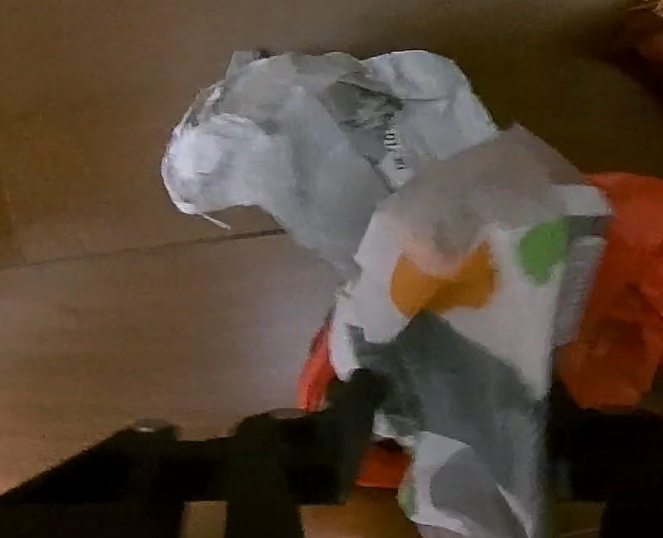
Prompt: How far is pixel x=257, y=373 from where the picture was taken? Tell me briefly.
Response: Maybe 226mm.

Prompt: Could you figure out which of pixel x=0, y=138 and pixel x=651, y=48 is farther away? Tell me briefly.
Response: pixel x=0, y=138

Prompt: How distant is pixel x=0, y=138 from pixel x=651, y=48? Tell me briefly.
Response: About 219mm apart.

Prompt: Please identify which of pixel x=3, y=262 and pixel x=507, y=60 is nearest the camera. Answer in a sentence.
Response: That's pixel x=507, y=60.

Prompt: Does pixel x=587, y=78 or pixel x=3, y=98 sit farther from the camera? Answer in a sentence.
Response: Pixel x=3, y=98 lies farther out.

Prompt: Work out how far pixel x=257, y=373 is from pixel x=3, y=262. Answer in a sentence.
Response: My estimate is 112mm.

